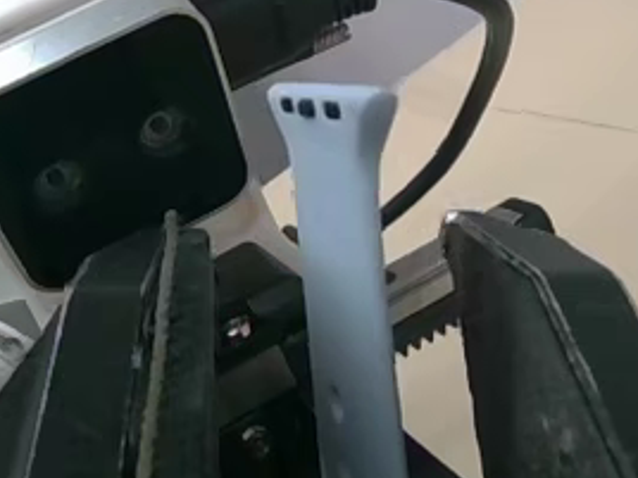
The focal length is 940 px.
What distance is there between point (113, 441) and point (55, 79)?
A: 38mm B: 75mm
B: 75mm
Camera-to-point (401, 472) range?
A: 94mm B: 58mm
A: 94mm
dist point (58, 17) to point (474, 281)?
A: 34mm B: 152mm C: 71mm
C: 71mm
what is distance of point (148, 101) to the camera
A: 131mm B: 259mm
A: 131mm
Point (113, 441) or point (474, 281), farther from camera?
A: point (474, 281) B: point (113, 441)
A: point (474, 281)
